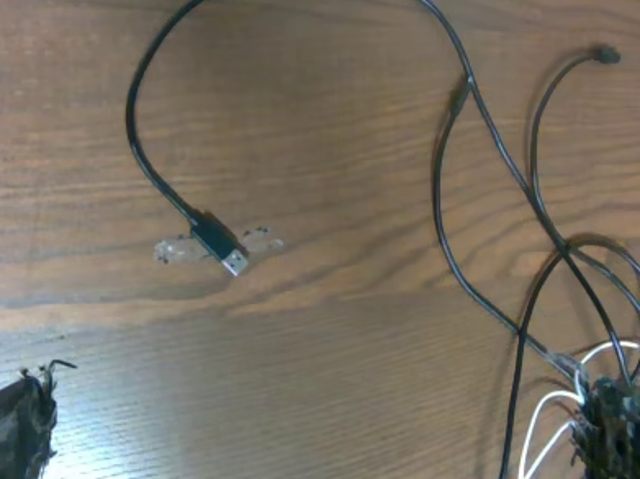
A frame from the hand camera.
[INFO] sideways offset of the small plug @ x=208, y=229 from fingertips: Left by 0.061 m.
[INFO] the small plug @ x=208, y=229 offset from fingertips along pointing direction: 0.233 m.
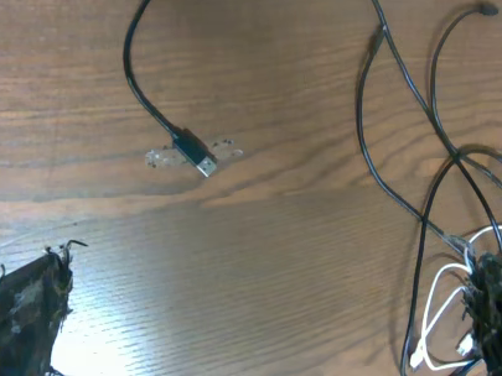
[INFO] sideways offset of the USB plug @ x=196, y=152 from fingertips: Left by 0.054 m.
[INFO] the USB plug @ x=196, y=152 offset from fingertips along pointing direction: 0.230 m.
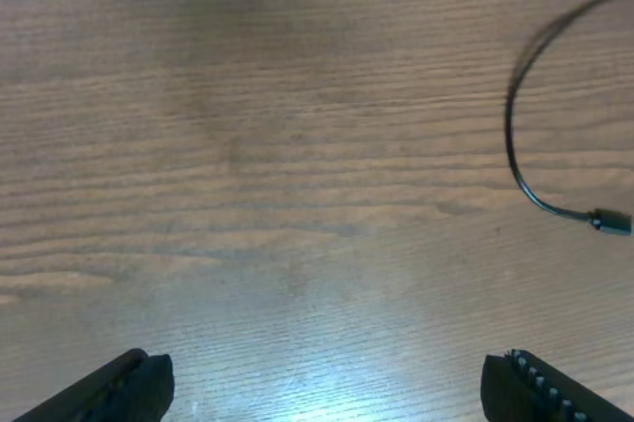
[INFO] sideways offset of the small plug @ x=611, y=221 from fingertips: Right by 0.238 m.
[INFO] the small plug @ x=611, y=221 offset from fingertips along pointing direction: 0.261 m.
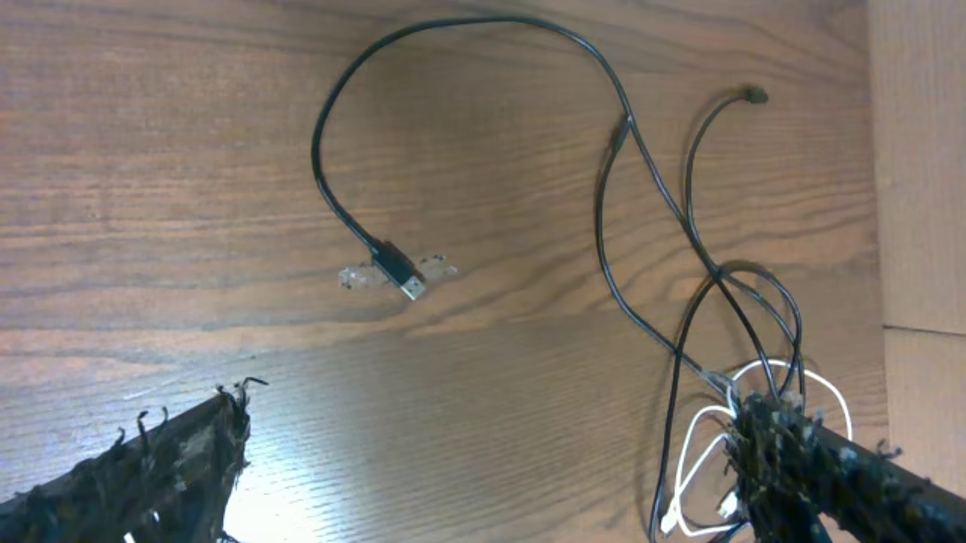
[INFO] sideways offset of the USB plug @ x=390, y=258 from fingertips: Left by 0.061 m.
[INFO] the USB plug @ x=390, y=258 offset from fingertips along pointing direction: 0.233 m.
